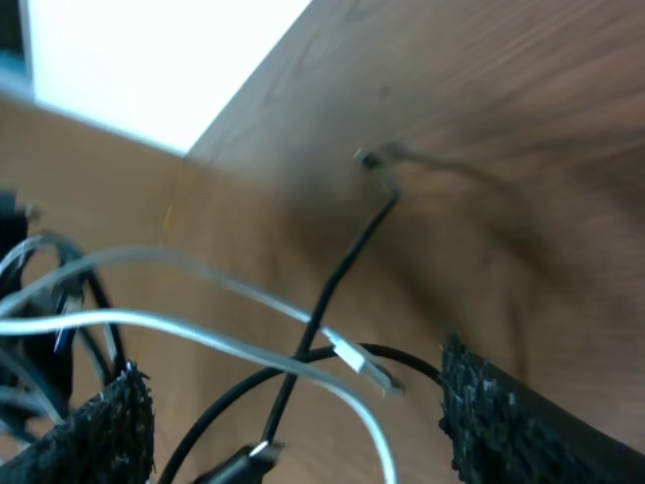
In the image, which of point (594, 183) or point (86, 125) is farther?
point (86, 125)

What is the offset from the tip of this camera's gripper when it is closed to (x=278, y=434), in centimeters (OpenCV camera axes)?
(-2.7, 12.4, 26.1)

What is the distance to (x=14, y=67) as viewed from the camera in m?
0.885

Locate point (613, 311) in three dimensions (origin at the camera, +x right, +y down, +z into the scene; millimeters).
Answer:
(110, 26, 177)

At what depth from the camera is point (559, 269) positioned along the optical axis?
7.80 inches

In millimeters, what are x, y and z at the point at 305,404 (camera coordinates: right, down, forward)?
(-13, 124, 333)

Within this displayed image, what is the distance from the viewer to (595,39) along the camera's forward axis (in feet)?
0.698

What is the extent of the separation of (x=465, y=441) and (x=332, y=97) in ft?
1.310

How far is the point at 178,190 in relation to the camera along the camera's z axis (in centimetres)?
101.6

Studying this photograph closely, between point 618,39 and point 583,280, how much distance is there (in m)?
0.109

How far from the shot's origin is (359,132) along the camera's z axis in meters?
0.372

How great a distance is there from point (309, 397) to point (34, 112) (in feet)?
3.049

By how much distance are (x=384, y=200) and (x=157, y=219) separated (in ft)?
2.680

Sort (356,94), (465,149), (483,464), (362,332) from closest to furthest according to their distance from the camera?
(483,464) < (465,149) < (362,332) < (356,94)

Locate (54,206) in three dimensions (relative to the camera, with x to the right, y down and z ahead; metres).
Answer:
(-0.580, -0.077, 0.888)

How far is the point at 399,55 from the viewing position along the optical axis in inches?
13.80

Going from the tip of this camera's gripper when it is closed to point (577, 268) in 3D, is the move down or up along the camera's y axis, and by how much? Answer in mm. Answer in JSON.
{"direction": "up", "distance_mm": 23}

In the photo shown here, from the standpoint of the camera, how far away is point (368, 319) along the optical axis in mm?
298

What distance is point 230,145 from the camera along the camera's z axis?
72.2 cm

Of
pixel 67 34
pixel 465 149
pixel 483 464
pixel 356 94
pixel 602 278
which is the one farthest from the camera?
pixel 67 34

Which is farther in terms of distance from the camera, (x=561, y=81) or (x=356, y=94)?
(x=356, y=94)

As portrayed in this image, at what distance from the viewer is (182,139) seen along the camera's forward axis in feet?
3.242

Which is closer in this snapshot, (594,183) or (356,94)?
(594,183)

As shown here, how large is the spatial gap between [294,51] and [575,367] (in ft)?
1.648

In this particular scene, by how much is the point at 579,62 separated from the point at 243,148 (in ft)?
1.629

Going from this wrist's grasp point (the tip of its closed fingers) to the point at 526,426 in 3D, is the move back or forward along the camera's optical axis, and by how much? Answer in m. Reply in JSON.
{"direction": "back", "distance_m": 0.024}

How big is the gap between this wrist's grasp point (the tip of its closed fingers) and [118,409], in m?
0.033
